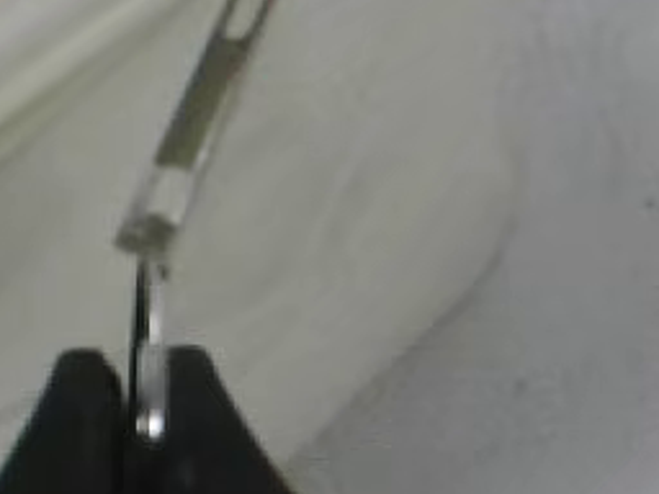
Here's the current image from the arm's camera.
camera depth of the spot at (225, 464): 96 millimetres.
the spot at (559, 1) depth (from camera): 246 millimetres.
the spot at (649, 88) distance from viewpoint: 237 millimetres.
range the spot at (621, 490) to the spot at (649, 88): 72 millimetres.
